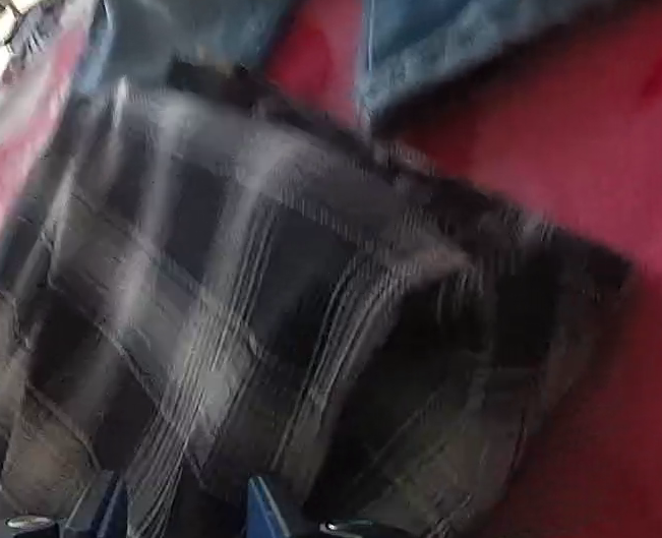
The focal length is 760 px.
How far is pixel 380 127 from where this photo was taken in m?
0.253

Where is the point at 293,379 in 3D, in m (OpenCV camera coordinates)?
(-0.007, 0.020, 0.140)

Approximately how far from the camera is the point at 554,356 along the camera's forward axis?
0.159m

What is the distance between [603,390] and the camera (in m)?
0.167

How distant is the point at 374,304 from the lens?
0.442 ft

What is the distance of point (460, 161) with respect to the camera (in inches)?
8.97

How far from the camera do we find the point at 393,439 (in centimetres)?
14.5

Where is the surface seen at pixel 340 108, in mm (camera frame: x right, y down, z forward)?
(5, -60, 278)

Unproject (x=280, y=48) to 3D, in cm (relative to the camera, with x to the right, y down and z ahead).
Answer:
(-1.9, -9.6, 31.9)

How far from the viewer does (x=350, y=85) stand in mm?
278

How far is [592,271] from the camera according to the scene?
0.166 meters

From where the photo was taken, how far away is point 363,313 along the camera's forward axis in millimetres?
135
